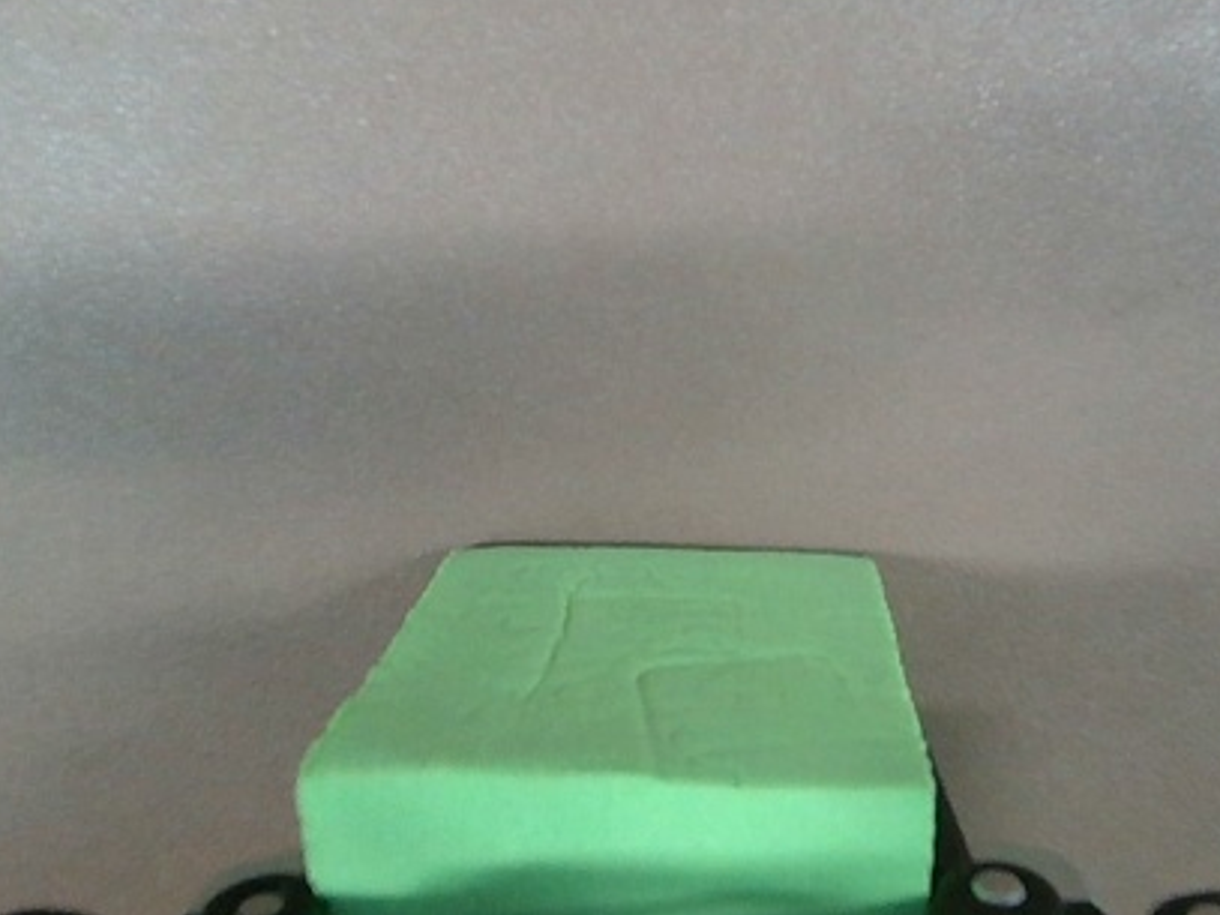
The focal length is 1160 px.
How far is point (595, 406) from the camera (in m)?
0.162
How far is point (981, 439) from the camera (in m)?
0.162
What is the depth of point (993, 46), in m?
0.152
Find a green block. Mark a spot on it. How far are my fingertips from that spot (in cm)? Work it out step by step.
Where the fingertips would meet: pixel (662, 772), depth ≈ 16.4 cm
Green block: pixel (615, 811), depth ≈ 10.3 cm
Ahead = object depth - fingertip depth = 10.3 - 16.4 = -6.1 cm
Right of the fingertips ≈ 0.0 cm
Down from the fingertips ≈ -1.9 cm
Distance = sqrt(ahead^2 + right^2 + down^2) = sqrt((-6.1)^2 + 0.0^2 + (-1.9)^2) = 6.4 cm
